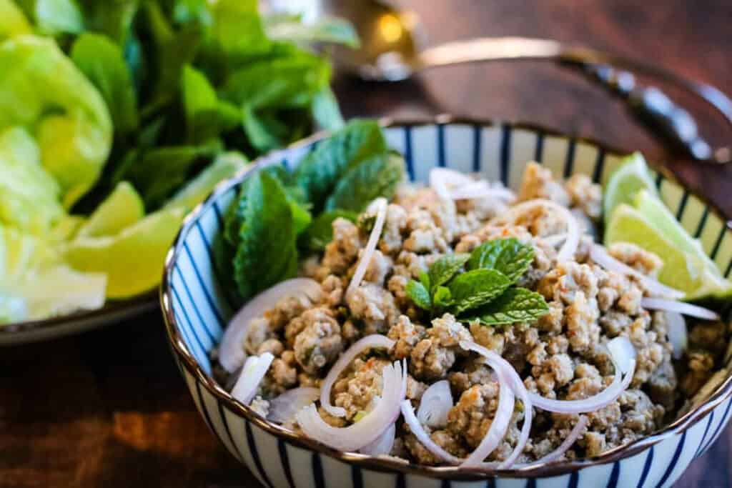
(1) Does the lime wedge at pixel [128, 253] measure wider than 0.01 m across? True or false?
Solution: True.
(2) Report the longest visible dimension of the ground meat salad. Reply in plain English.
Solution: Maybe 0.14 m.
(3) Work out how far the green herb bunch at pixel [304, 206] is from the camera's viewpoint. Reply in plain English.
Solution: Depth: 0.41 m.
